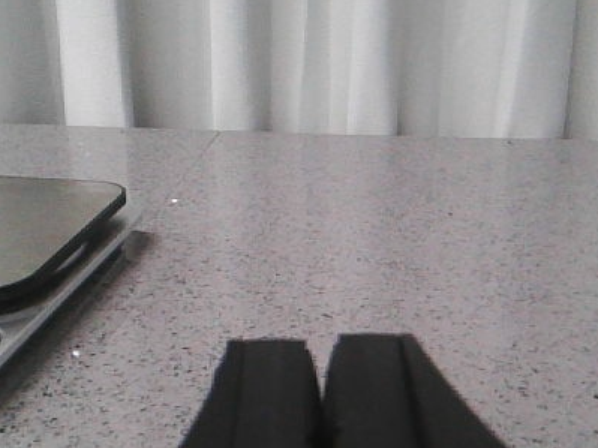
> I want to know how far pixel x=369, y=301 is from the camera. Answer in inches. Answer in a sentence.
I'd estimate 15 in.
> Which sits closer to the camera, pixel x=427, y=400 or pixel x=129, y=177, in this frame? Answer in a sentence.
Pretty sure it's pixel x=427, y=400.
> Camera-to-pixel x=408, y=75 range, in inches? Tell me briefly.
Approximately 27 in.
> Which is the more distant of pixel x=390, y=414 and pixel x=318, y=11? Answer in a sentence.
It's pixel x=318, y=11.
> Camera-to-pixel x=457, y=330 range, in inches? Tell me briefly.
14 in or so.
